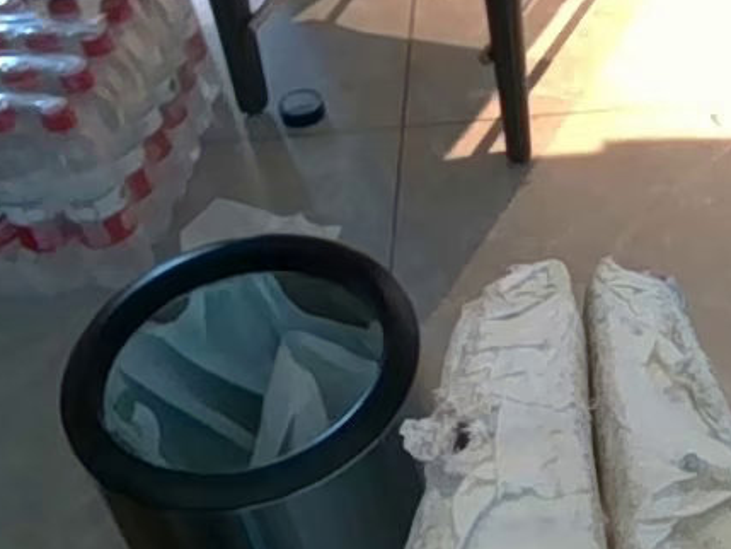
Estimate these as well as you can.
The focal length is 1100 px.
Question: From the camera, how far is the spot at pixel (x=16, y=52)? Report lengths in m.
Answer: 1.175 m.

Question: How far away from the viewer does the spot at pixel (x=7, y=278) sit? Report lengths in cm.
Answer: 119.9 cm.

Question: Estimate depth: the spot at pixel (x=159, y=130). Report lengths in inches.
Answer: 48.6 in.

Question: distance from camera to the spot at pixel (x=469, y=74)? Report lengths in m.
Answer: 1.380 m.

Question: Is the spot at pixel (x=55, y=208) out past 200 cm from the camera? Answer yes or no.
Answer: No.

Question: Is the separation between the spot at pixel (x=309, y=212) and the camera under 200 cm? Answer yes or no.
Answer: Yes.

